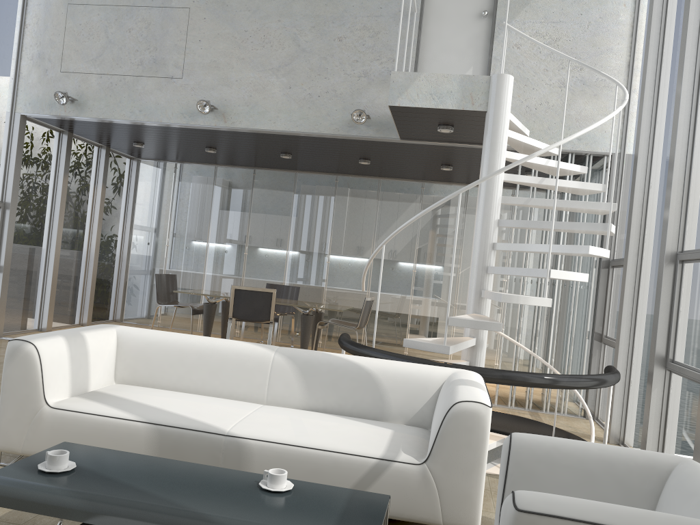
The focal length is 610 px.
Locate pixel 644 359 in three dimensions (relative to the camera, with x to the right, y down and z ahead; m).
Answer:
(2.36, 0.78, 4.85)

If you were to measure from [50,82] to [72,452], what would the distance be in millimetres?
6010

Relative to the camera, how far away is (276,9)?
674 centimetres

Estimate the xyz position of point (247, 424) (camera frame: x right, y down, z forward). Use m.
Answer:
(-0.54, 0.86, 3.21)

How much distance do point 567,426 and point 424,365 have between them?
2679mm

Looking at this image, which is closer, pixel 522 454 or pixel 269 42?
pixel 522 454

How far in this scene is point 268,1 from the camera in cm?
676

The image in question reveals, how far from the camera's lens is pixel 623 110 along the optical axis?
20.1 feet

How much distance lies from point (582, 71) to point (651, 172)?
1.58m

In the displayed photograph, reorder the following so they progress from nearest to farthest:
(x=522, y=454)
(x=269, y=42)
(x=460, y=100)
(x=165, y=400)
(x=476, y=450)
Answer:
(x=522, y=454), (x=476, y=450), (x=165, y=400), (x=460, y=100), (x=269, y=42)

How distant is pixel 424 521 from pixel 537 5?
5.41 meters

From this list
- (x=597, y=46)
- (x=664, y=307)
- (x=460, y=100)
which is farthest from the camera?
(x=597, y=46)

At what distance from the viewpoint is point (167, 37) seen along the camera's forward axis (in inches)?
273

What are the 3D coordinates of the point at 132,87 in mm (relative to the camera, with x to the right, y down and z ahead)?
(-2505, -2016, 6996)

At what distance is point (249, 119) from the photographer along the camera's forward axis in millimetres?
6758

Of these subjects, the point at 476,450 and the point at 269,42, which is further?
the point at 269,42

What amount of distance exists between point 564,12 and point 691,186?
2.85m

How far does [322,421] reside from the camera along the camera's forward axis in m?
3.41

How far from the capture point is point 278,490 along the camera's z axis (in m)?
2.28

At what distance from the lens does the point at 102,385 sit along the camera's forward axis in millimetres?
3775

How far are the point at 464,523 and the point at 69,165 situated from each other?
736cm

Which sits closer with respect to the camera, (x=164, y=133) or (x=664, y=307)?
(x=664, y=307)

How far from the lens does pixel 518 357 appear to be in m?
6.26
